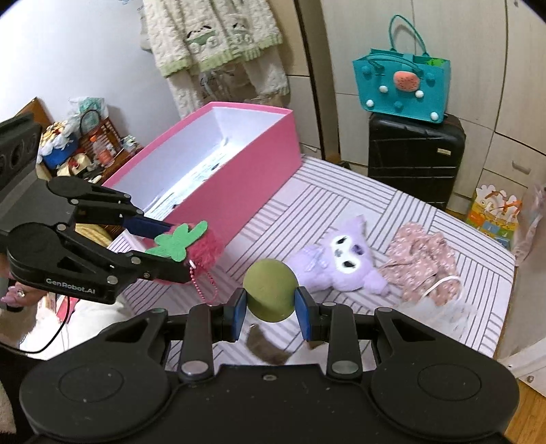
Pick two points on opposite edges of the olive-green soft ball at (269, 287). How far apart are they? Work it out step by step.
Real span: about 3.7 cm
Edges: (264, 320), (274, 259)
Apparent span = sqrt((274 - 264)^2 + (320 - 259)^2) = 62 px
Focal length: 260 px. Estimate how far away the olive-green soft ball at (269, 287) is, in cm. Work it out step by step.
Depth = focal length * real span / apparent span = 260 * 3.7 / 62 = 15.5 cm
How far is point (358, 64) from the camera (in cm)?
62.8
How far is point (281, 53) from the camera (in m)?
1.025
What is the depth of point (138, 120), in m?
1.284
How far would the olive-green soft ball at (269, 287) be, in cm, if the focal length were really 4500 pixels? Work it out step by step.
Depth = focal length * real span / apparent span = 4500 * 3.7 / 62 = 268.5 cm
